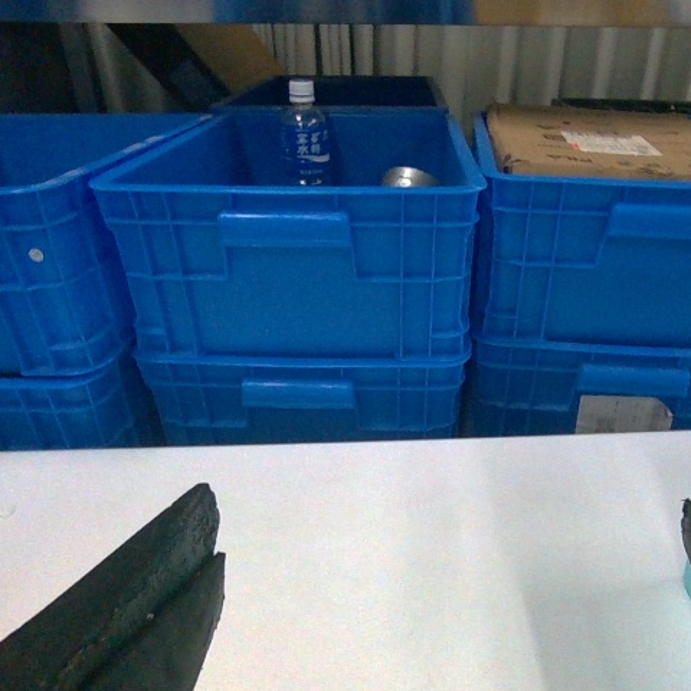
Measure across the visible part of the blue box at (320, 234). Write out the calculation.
True size ≈ 28.7 cm
Edges: (114, 234), (471, 234)
Size in the image = 471 − 114 = 357 px
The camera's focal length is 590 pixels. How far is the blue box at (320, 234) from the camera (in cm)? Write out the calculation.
Distance from the camera = focal length × true size ÷ size in the image = 590 × 28.7 ÷ 357 = 47.4 cm
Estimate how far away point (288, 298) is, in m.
0.500
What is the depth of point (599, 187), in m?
0.482
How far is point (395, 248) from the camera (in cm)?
47.6
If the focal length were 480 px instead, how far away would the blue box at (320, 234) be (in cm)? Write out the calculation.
Distance from the camera = focal length × true size ÷ size in the image = 480 × 28.7 ÷ 357 = 38.6 cm
